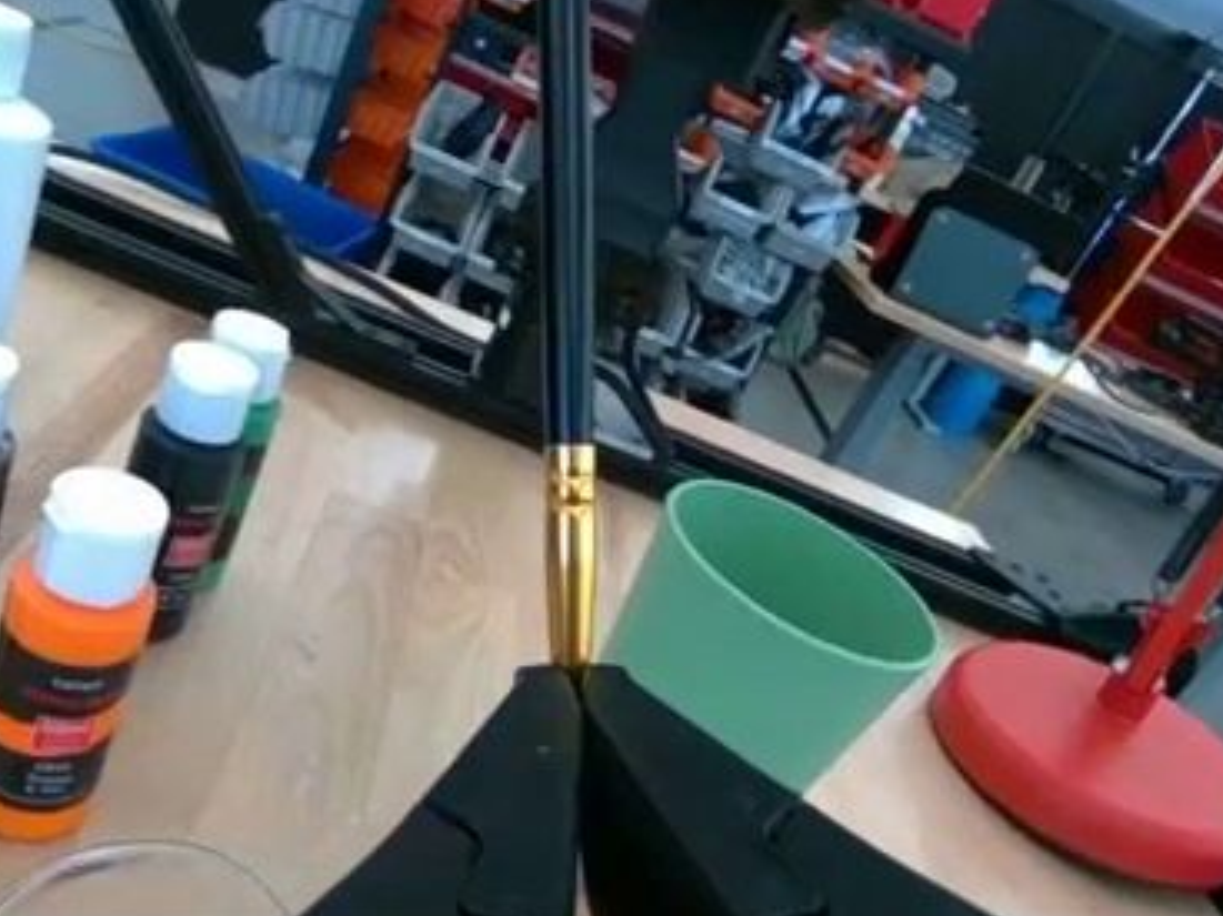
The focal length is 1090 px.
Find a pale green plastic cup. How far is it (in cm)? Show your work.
Location: (771, 634)
Edge pixels: (651, 545), (885, 710)
Span in the image = sqrt((885 - 651)^2 + (710 - 545)^2) = 286 px
True span: about 7.5 cm
Depth = focal length * true span / span in the image = 1090 * 7.5 / 286 = 28.6 cm
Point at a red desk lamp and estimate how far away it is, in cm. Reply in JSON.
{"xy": [1091, 754], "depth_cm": 48.1}
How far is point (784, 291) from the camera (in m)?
2.08
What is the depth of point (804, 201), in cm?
201.7
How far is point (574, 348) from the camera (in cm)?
11.0
